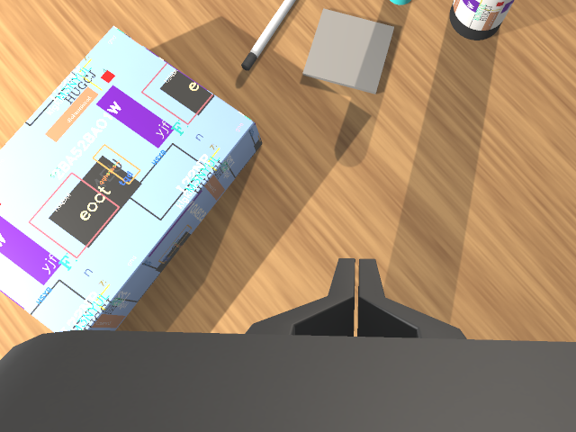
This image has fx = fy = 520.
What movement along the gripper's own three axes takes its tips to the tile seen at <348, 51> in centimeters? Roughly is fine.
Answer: It's 1 centimetre to the left, 3 centimetres up and 32 centimetres forward.
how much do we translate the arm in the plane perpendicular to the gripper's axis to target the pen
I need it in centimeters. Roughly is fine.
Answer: Shift 8 centimetres to the left and 5 centimetres up.
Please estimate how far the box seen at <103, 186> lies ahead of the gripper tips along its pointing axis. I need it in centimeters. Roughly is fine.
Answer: About 20 centimetres, forward only.
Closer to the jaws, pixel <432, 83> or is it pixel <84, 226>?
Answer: Closer one's pixel <84, 226>.
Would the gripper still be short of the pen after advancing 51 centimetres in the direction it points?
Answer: No.
